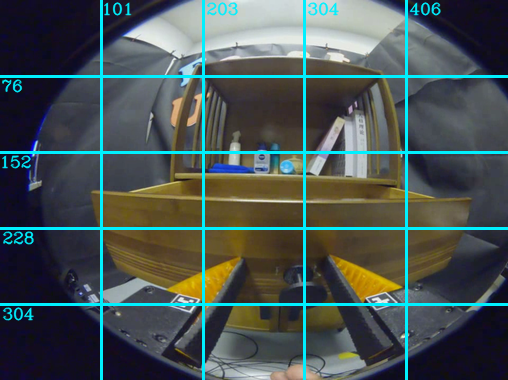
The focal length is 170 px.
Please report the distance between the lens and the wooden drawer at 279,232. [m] Approx. 0.13 meters.
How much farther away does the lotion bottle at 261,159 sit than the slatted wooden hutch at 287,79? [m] Approx. 0.19 meters.
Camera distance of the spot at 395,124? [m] Approx. 0.28 meters.
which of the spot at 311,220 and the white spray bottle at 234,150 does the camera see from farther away The white spray bottle at 234,150.
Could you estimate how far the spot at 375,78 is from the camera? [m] Approx. 0.30 meters.
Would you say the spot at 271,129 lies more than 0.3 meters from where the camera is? Yes.
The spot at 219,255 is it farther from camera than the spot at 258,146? No.
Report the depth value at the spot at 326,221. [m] Approx. 0.12 meters.
